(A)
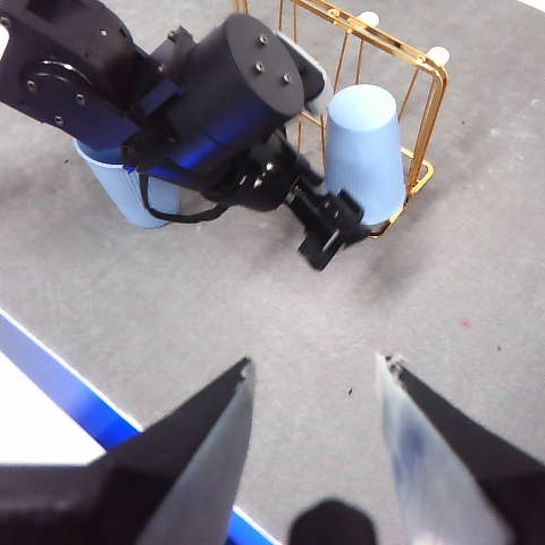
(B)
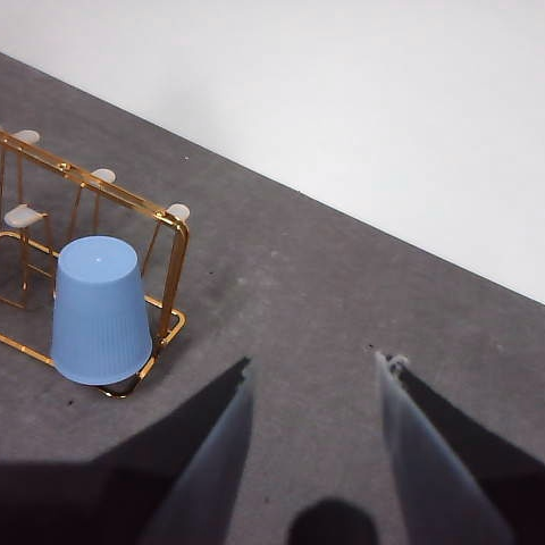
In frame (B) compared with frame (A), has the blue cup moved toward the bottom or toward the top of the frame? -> Toward the bottom.
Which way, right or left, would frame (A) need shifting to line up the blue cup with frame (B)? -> Left.
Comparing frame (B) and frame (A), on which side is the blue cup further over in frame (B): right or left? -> Left.
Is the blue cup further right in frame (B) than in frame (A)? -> No.
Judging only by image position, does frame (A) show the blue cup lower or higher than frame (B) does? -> Higher.
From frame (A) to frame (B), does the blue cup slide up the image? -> No.
